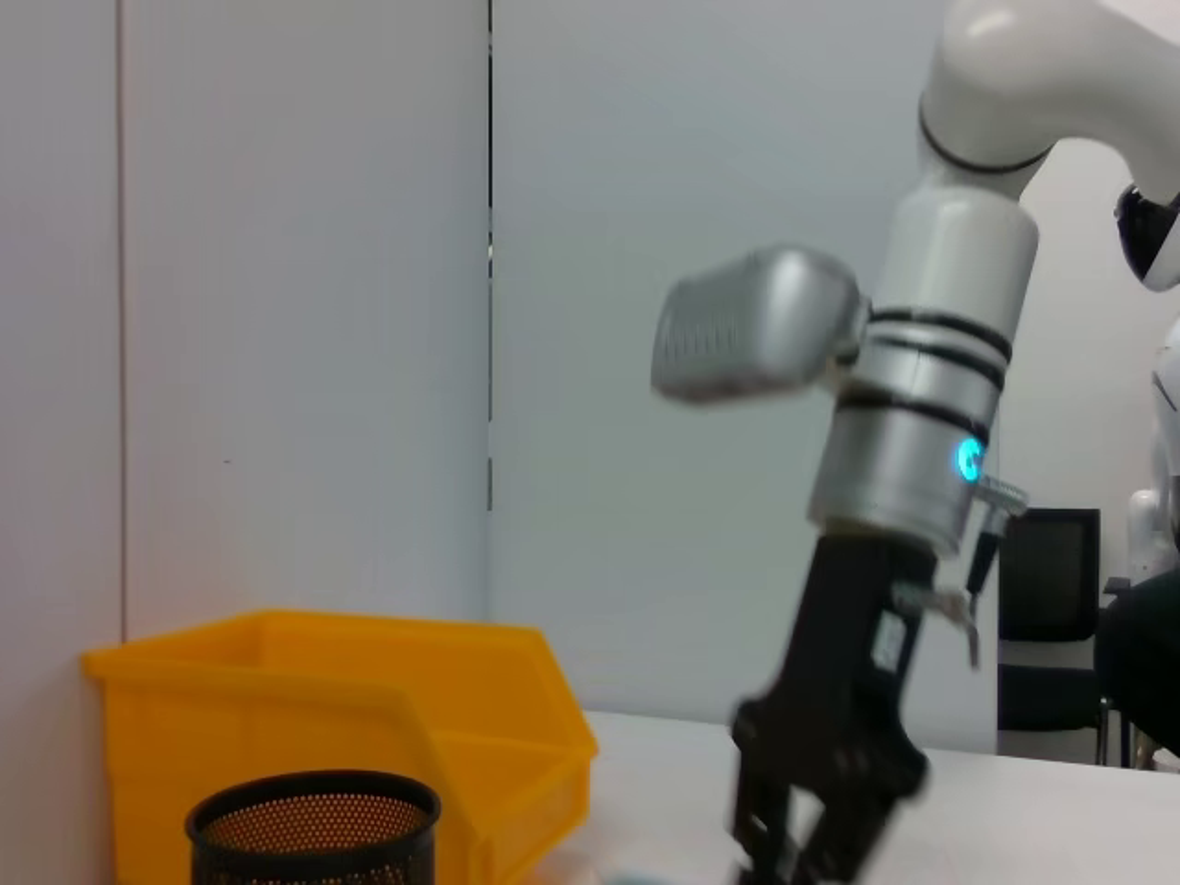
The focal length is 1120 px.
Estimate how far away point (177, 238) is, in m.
0.601
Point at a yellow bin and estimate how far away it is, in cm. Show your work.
Location: (465, 708)
Edge pixels: (106, 748), (596, 748)
Size in the image = 596 - 106 = 490 px
Actual size ≈ 24.1 cm
Distance = focal length * actual size / size in the image = 1120 * 24.1 / 490 = 55.1 cm
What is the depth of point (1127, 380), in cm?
254.2
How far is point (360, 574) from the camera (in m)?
0.771
